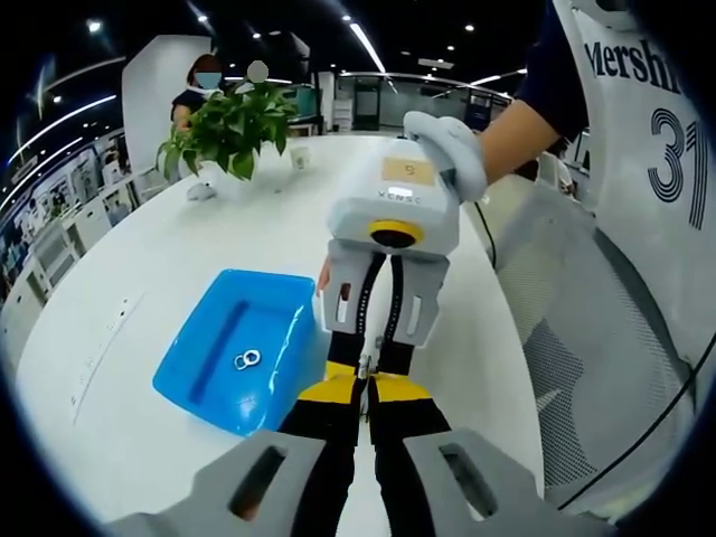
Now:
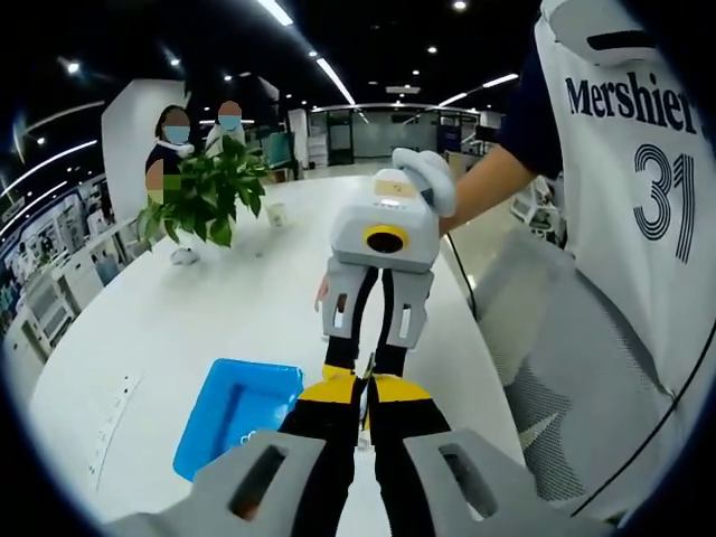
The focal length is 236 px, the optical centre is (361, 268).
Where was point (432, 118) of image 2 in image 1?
[462, 95]
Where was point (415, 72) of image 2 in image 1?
[450, 47]
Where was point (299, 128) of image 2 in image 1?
[326, 89]
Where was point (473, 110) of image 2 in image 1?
[505, 94]
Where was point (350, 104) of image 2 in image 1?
[380, 72]
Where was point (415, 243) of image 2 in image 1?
moved
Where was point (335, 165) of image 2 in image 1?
[359, 129]
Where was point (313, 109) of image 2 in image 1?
[342, 73]
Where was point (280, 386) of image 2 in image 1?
[287, 304]
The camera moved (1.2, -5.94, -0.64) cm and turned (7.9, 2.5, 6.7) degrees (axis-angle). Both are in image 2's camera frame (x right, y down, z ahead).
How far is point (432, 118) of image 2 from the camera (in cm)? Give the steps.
In image 1: (462, 95)
Lens distortion: too large to triangulate
Estimated depth ~ 506.3 cm
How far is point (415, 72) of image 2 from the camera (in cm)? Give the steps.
In image 1: (450, 47)
Lens distortion: too large to triangulate
Estimated depth ~ 332.7 cm
